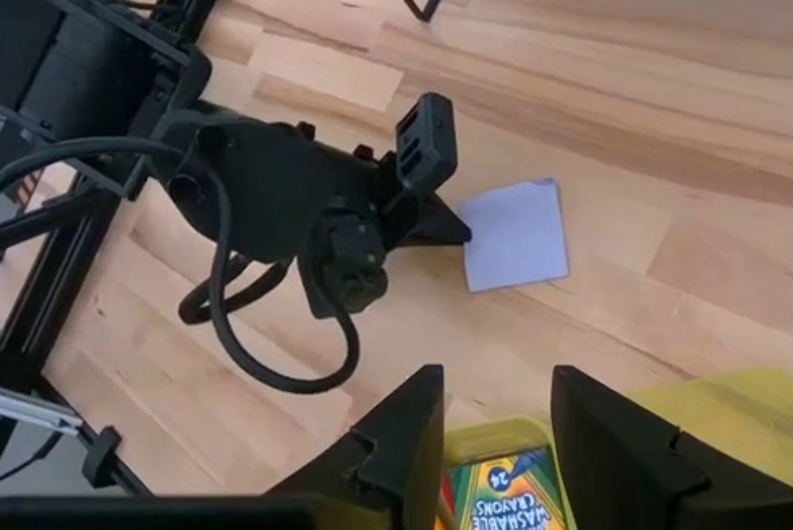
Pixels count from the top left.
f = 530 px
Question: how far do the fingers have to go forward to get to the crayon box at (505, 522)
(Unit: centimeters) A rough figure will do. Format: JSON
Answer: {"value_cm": 17}

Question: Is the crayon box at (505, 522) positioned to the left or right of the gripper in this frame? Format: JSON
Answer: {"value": "right"}

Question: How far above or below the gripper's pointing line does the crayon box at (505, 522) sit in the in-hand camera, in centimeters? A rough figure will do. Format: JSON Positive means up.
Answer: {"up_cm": -20}

